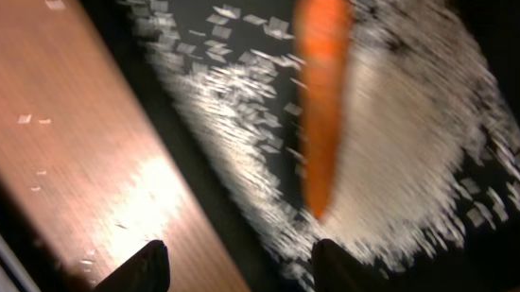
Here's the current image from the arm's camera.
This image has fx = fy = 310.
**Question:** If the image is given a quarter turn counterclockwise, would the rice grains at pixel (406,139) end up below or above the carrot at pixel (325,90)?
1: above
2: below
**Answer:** 1

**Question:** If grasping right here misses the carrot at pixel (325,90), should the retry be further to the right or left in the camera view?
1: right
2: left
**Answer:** 1

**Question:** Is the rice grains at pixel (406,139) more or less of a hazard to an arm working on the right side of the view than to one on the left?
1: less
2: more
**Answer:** 2

